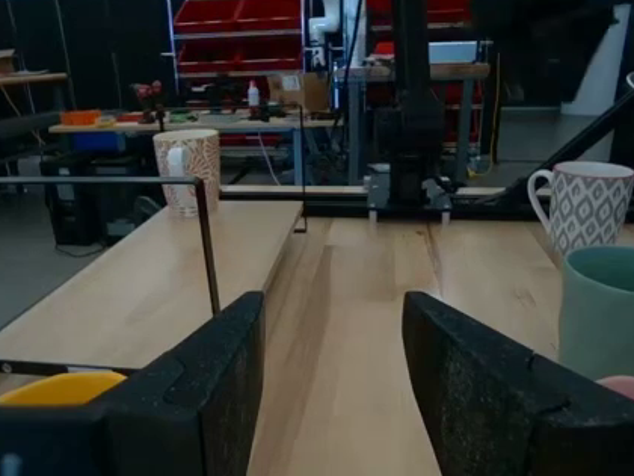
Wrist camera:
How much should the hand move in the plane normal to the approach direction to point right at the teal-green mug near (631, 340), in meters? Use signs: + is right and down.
(0.207, 0.119)
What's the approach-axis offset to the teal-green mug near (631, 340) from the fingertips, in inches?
7.0
